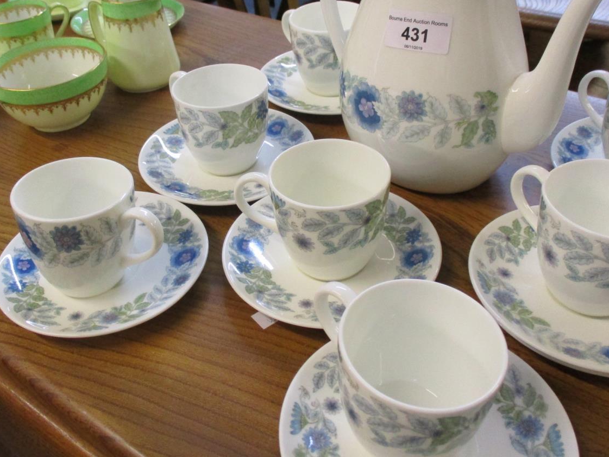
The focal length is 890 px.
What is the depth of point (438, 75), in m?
0.501
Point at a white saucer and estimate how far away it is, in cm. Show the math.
Location: (297, 289)
Endpoints: (225, 275), (439, 244)
Size in pixels = √((439 - 225)² + (275 - 244)²) = 216 px
Real size ≈ 12.3 cm
Depth = focal length · real size / size in pixels = 890 · 12.3 / 216 = 50.7 cm
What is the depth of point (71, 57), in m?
0.673
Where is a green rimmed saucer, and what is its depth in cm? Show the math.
Location: (167, 12)
Endpoints: (69, 26), (184, 8)
Size in pixels = √((184 - 69)² + (26 - 8)²) = 116 px
Real size ≈ 10.5 cm
Depth = focal length · real size / size in pixels = 890 · 10.5 / 116 = 80.6 cm
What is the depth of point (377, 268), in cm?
50.4
